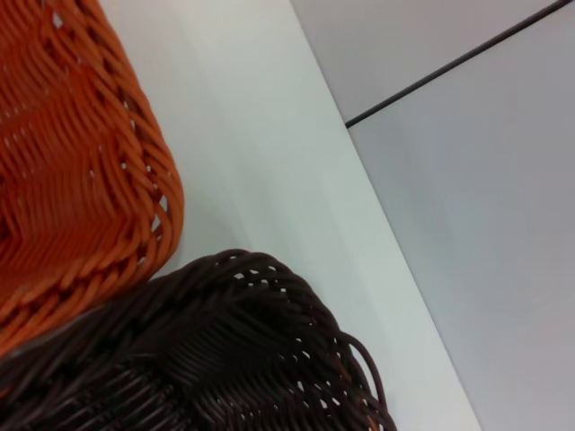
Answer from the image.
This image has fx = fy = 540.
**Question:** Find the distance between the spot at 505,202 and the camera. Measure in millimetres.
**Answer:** 315 millimetres

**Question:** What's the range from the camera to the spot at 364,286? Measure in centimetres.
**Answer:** 34.9 centimetres

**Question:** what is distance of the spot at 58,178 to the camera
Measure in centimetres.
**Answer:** 20.6 centimetres

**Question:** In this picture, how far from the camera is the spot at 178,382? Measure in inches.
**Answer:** 10.1 inches

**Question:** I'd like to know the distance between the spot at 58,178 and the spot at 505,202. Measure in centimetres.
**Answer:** 23.6 centimetres

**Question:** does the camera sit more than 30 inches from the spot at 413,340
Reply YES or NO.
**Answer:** NO

